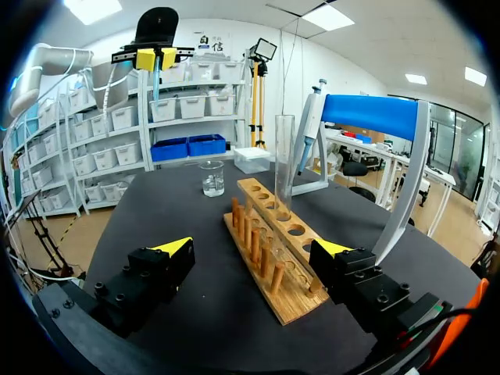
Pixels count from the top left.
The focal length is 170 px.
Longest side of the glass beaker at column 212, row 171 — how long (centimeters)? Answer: 9.5
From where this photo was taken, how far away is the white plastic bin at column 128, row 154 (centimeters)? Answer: 145.8
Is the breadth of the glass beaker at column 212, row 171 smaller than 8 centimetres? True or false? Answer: true
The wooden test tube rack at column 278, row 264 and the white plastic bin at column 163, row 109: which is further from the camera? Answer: white plastic bin
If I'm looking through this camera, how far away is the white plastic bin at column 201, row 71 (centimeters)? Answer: 144.5
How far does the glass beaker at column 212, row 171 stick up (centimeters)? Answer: 8.0
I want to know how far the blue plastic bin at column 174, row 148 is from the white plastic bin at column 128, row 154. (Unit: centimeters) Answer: 59.7
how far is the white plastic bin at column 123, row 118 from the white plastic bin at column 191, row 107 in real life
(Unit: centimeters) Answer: 82.5
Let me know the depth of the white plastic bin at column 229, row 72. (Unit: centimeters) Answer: 153.8
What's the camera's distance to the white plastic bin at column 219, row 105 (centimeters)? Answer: 160.2
